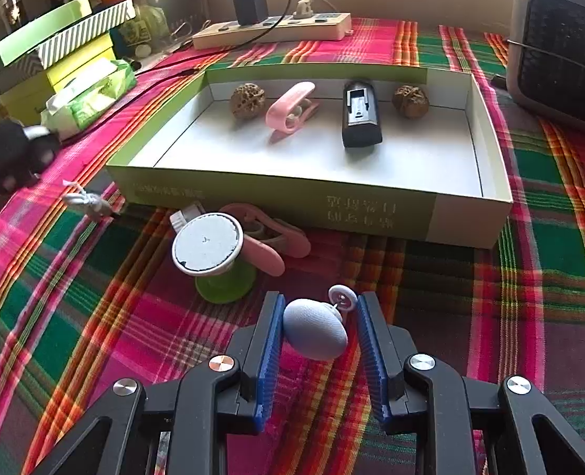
Which sits further from the lens, the surface at column 386, row 239 or the surface at column 98, row 249? Tell me briefly.
=> the surface at column 98, row 249
is the surface at column 329, row 40 nearer to camera compared to the surface at column 369, row 180
Write 1 for yes and 0 for no.
=> 0
What is the Euclidean distance between the surface at column 369, row 180 and the surface at column 386, row 239? A rough figure will do. Tell me briefly.
=> Looks like 0.05 metres.
Figure out whether the surface at column 207, row 190 or the surface at column 373, row 79 is nearer the camera. Answer in a sentence.
=> The surface at column 207, row 190 is the nearer one.
In this picture, how far from the camera is the surface at column 223, row 96? A rough figure will do. Tell me briefly.
=> Depth: 0.29 metres.
